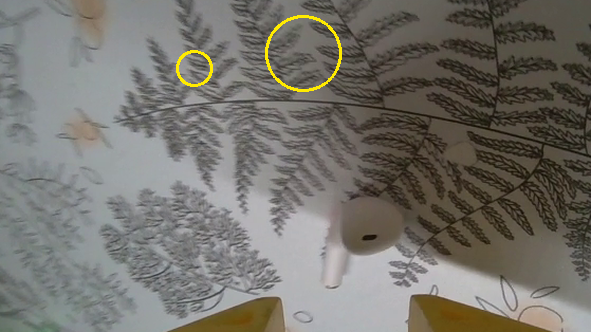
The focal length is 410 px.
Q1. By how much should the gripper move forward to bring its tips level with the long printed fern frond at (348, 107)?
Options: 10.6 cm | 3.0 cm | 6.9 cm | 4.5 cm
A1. 3.0 cm

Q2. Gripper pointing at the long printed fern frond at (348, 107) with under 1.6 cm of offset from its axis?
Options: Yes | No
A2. No

